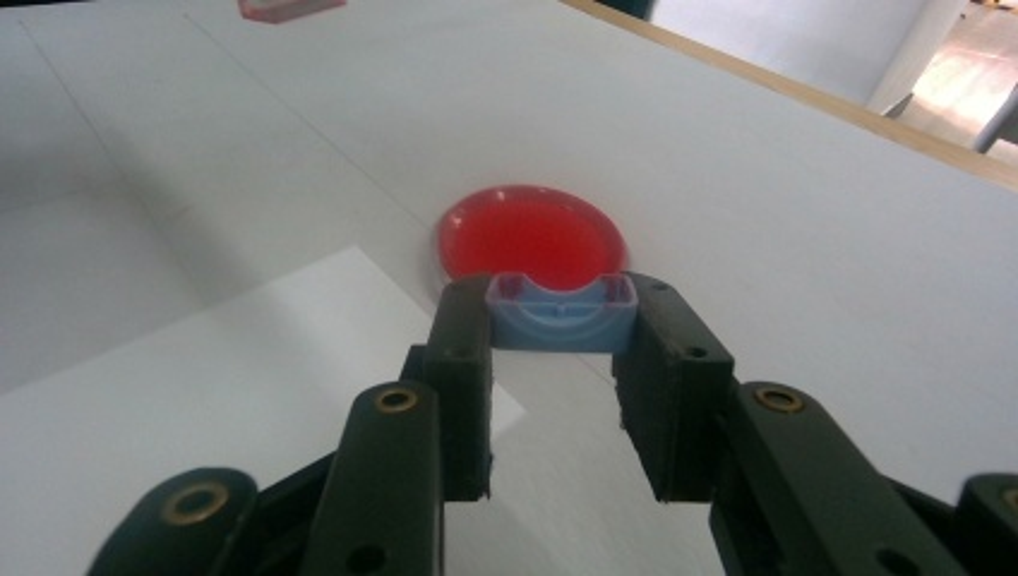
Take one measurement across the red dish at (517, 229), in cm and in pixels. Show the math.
Actual span ≈ 7.4 cm
Opposite edges: (440, 225), (621, 247)
Apparent span = sqrt((621 - 440)^2 + (247 - 225)^2) = 182 px
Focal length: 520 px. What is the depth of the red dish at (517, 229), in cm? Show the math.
Depth = focal length * actual span / apparent span = 520 * 7.4 / 182 = 21.1 cm
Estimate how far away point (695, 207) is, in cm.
26.3
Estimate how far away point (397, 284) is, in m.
0.206
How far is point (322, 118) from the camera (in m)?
0.294
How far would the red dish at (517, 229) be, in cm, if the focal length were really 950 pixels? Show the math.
Depth = focal length * actual span / apparent span = 950 * 7.4 / 182 = 38.6 cm
